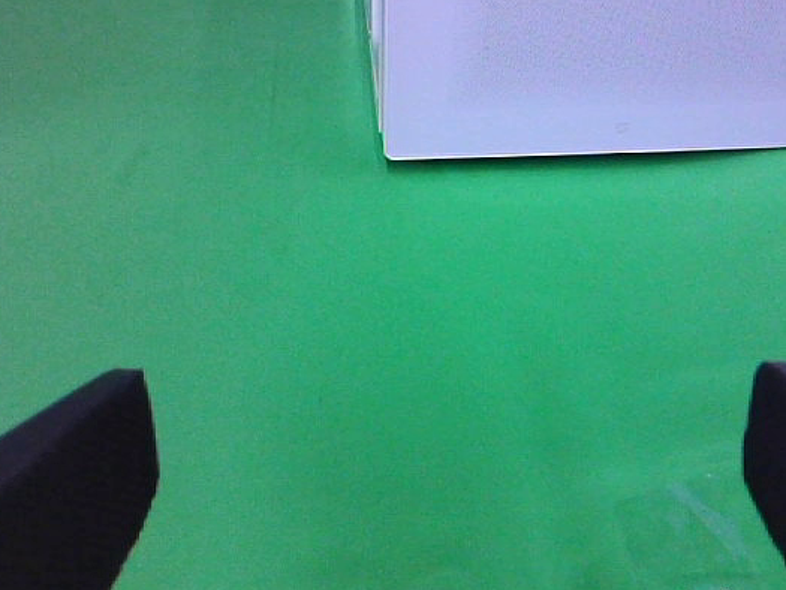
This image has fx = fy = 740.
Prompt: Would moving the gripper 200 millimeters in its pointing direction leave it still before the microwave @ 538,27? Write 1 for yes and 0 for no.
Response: 1

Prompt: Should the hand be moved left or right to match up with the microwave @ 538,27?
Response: Right, I think.

